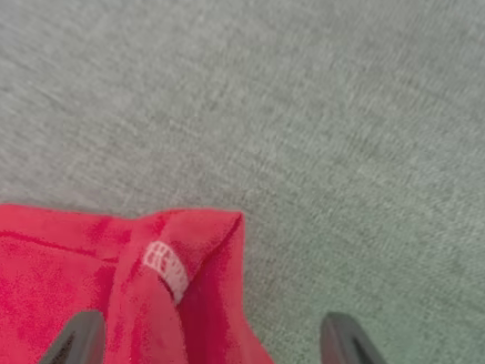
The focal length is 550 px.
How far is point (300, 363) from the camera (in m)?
0.14
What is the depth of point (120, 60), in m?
0.16
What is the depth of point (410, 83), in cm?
15.8
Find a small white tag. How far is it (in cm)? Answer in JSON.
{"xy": [167, 268], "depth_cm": 13.4}
